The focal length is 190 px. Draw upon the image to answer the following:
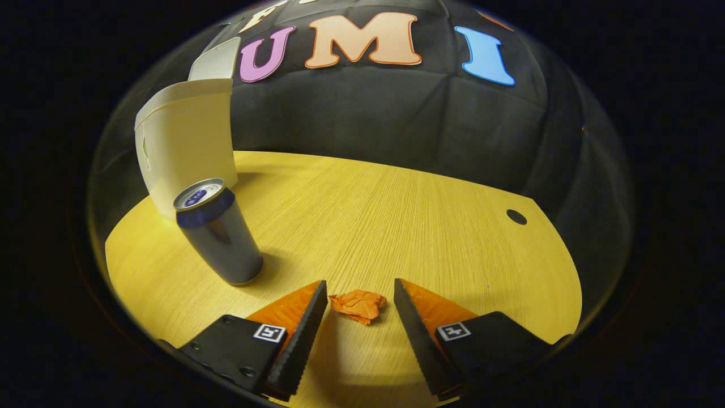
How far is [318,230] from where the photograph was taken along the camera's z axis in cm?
24.2

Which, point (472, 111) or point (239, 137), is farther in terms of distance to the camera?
point (239, 137)

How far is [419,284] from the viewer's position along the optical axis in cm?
17.3

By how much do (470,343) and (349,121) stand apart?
1.880 feet

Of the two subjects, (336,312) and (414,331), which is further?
(336,312)

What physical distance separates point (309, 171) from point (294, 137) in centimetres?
24.1

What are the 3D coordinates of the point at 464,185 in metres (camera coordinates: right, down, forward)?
(0.267, -0.104, 0.398)

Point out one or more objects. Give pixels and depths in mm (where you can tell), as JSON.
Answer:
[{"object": "bench", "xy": [396, 215], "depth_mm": 277}, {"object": "pop can", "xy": [218, 234], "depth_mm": 119}, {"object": "bin", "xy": [187, 141]}, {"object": "crumpled paper", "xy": [358, 305], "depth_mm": 139}]

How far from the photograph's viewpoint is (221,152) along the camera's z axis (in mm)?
275

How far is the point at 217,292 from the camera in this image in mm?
145

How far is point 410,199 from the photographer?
0.32 metres

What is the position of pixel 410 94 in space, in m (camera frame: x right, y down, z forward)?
(0.142, -0.381, 0.364)

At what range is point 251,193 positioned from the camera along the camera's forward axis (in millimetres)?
328

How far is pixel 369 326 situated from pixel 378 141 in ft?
1.65

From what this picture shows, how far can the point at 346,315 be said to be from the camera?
5.59 inches

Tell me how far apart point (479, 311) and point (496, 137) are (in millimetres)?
494

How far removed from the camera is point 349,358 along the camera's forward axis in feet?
0.36

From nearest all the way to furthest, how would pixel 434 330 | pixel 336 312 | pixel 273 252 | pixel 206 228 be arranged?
pixel 434 330
pixel 206 228
pixel 336 312
pixel 273 252
